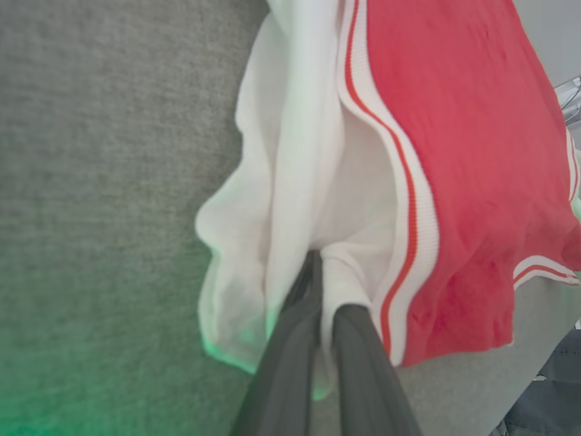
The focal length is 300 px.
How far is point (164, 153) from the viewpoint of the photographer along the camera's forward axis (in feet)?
0.243

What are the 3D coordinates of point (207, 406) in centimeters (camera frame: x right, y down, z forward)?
(-2.0, 4.7, 7.8)

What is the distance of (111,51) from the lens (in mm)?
69

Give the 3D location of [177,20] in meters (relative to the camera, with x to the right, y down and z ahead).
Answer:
(-0.028, -0.050, 0.077)

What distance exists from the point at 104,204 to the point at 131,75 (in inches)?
1.17

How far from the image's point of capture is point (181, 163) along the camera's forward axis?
76mm

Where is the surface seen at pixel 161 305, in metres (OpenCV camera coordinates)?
(-0.029, 0.020, 0.073)

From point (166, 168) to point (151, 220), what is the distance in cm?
1.3

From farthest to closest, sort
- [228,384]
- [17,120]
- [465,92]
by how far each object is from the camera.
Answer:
[465,92] > [228,384] > [17,120]

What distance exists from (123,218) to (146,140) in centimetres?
1.8

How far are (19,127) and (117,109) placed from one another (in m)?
0.017

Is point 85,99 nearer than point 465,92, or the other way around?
point 85,99

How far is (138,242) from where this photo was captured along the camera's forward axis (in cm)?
7.0

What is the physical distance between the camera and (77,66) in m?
0.066

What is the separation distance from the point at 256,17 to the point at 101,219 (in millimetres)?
69

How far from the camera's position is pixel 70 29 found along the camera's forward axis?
0.066 meters

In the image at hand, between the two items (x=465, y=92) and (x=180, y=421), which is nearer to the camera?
(x=180, y=421)

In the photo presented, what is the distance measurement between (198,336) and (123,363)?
0.016 metres

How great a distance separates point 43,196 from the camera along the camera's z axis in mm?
62

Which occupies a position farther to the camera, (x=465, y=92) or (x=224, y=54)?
(x=465, y=92)

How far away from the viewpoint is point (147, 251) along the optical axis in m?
0.071

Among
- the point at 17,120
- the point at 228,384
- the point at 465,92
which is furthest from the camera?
the point at 465,92

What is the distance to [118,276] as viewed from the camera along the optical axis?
0.223ft
